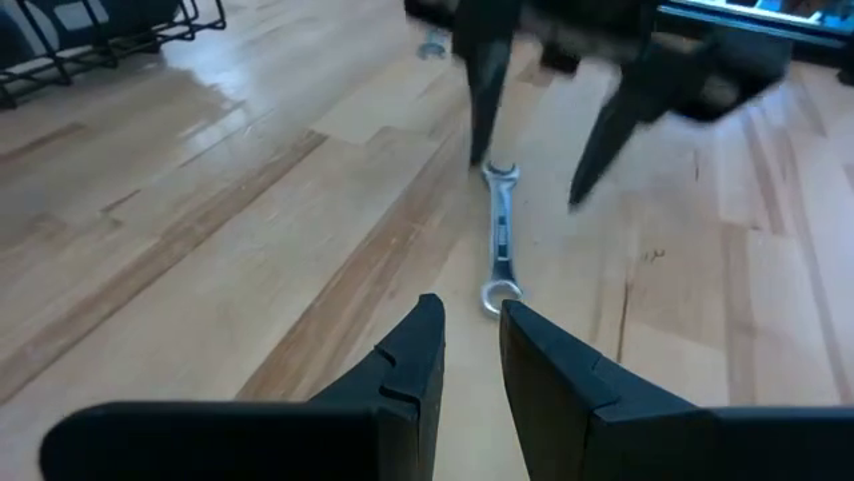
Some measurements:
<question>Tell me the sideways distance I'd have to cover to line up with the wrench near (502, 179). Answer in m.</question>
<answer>0.034 meters to the right</answer>
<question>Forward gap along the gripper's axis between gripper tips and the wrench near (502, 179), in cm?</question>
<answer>17.1 centimeters</answer>
